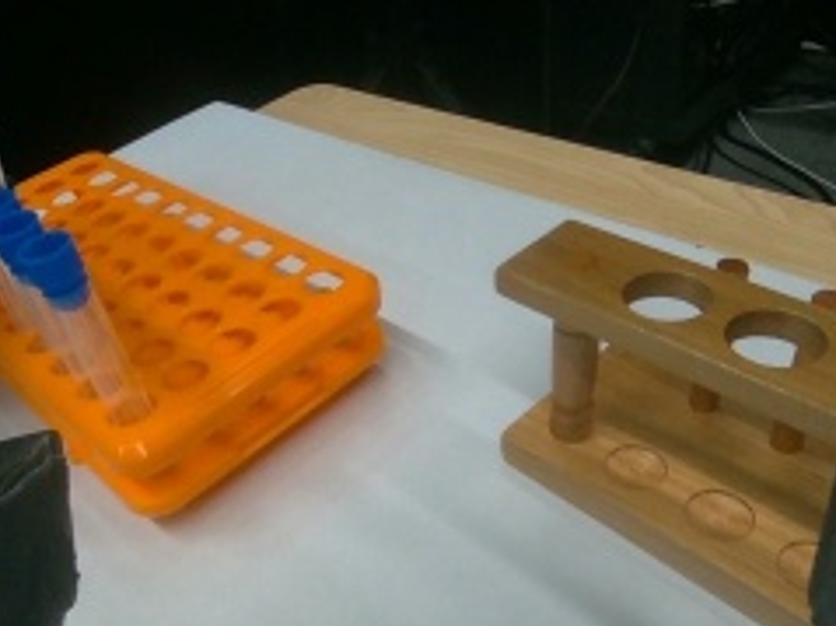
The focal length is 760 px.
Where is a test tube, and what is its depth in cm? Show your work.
Pixel: (99, 361)
Edges: (39, 238), (128, 421)
Apparent size = sqrt((128 - 39)**2 + (421 - 238)**2) = 203 px
Physical size ~ 6.6 cm
Distance from the camera = focal length * physical size / apparent size = 760 * 6.6 / 203 = 24.7 cm
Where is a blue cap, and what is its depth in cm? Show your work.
Pixel: (50, 264)
Edges: (38, 238), (73, 307)
Apparent size = sqrt((73 - 38)**2 + (307 - 238)**2) = 77 px
Physical size ~ 2.2 cm
Distance from the camera = focal length * physical size / apparent size = 760 * 2.2 / 77 = 21.7 cm
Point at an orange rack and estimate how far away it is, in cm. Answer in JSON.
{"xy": [243, 309], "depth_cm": 29.6}
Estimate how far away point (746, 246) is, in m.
0.39
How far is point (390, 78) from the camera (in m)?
1.54
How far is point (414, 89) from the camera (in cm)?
153.3
